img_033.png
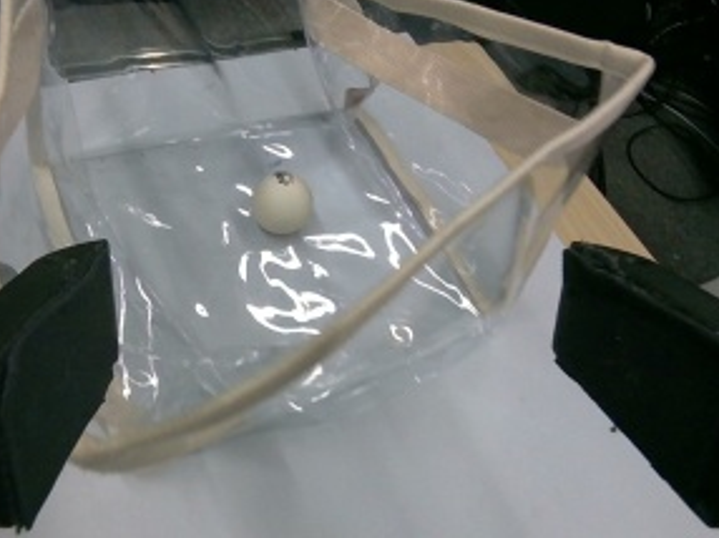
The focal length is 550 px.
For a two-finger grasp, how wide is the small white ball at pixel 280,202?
4.0 centimetres

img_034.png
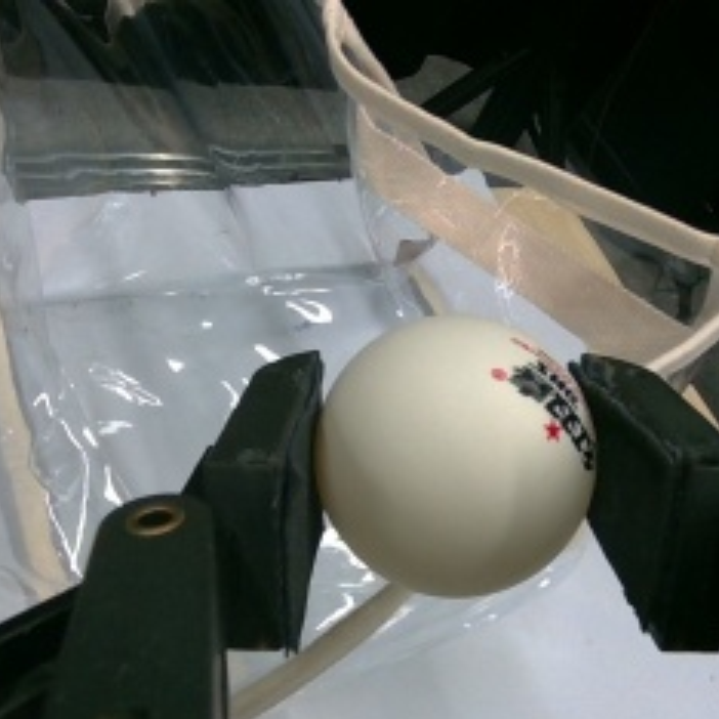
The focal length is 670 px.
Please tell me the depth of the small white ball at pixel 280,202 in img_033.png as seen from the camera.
35.8 centimetres

